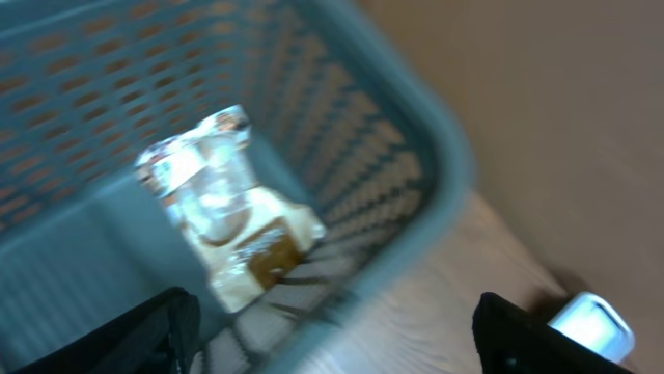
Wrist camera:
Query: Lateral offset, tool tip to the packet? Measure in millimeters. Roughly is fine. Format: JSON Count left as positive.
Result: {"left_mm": 98}
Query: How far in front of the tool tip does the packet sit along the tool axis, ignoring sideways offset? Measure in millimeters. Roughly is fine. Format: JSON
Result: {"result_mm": 266}
